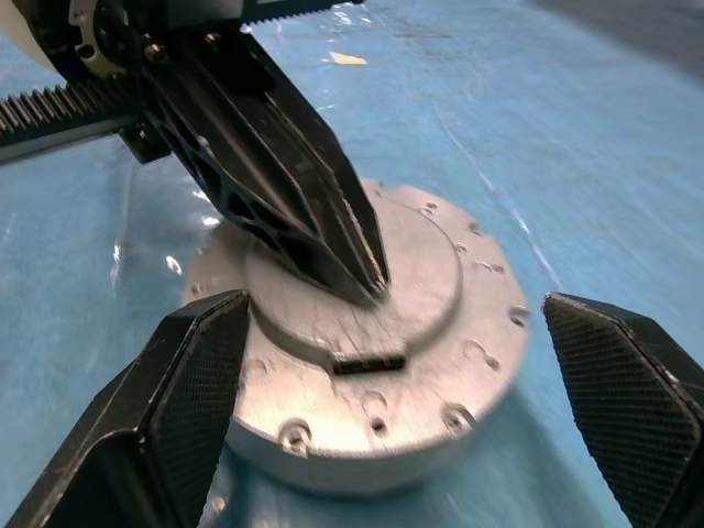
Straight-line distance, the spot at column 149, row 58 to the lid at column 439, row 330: 9.4 cm.
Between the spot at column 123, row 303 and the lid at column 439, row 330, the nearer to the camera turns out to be the lid at column 439, row 330.
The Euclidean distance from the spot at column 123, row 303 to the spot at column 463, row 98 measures 25.2 cm.
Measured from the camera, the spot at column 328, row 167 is 10.2 cm away.
